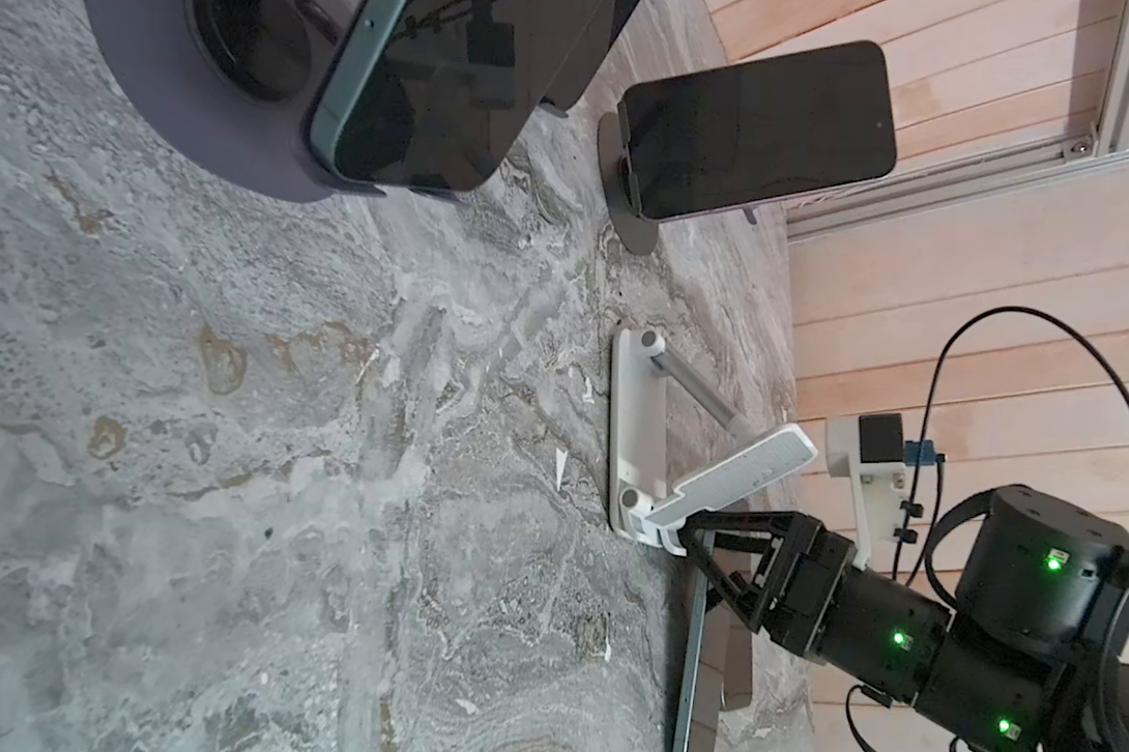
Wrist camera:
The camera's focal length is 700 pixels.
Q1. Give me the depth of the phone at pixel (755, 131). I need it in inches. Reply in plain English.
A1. The z-distance from the camera to the phone at pixel (755, 131) is 15.1 inches.

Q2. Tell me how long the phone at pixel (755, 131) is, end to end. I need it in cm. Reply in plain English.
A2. A ruler laid along the phone at pixel (755, 131) would read about 14.6 centimetres.

